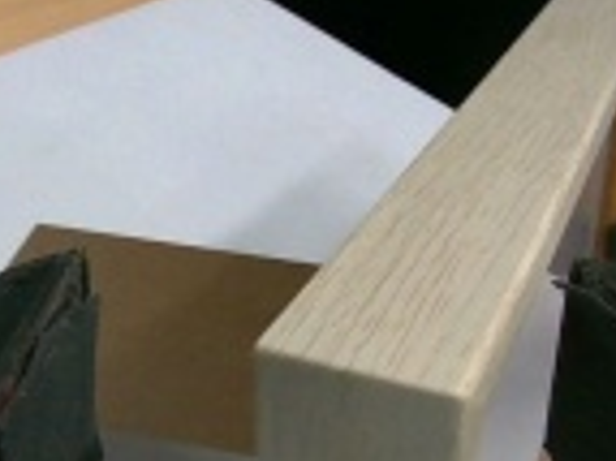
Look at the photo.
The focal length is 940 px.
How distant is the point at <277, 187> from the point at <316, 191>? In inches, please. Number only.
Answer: 0.9
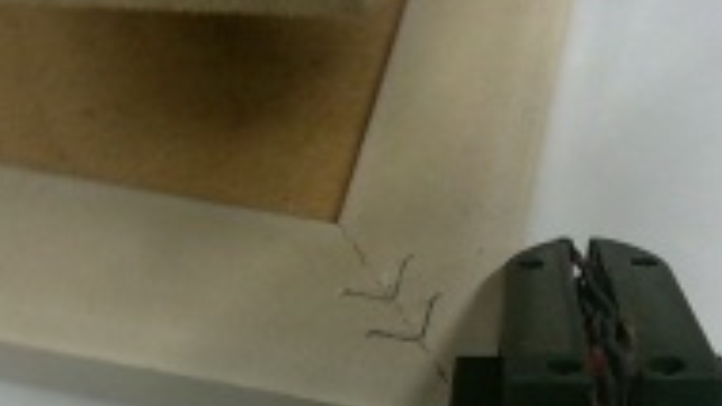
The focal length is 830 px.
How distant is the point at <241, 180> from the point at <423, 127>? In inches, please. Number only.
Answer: 1.0
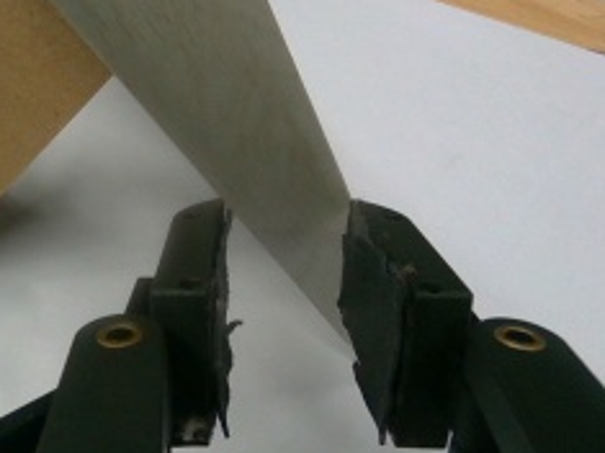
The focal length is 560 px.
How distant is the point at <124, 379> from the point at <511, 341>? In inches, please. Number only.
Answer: 1.9
